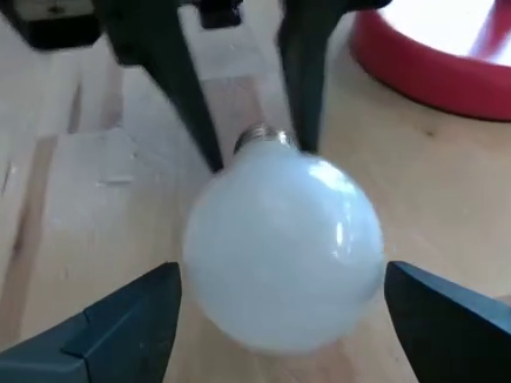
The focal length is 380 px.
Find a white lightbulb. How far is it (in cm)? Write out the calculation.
Location: (283, 246)
Edge pixels: (199, 196), (364, 306)
Size in the image = sqrt((364 - 199)^2 + (306 - 196)^2) = 198 px
Physical size ≈ 5.3 cm
Depth = focal length * physical size / size in the image = 380 * 5.3 / 198 = 10.2 cm
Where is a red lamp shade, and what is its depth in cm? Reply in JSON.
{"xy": [492, 59], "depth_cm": 19.2}
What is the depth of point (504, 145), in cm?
18.9
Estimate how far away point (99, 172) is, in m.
0.177
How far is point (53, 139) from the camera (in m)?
0.192
